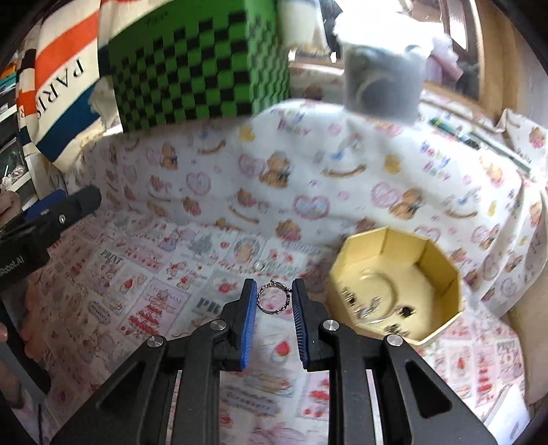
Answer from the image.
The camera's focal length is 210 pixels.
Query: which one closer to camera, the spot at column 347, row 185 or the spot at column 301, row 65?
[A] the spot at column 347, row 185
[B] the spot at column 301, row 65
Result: [A] the spot at column 347, row 185
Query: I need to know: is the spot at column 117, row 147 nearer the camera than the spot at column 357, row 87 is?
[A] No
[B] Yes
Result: [A] No
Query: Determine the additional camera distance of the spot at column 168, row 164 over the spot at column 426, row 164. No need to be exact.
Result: 3 inches.
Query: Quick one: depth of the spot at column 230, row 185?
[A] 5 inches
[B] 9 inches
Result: [B] 9 inches
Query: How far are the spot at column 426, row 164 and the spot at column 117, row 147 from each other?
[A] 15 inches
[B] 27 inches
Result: [A] 15 inches
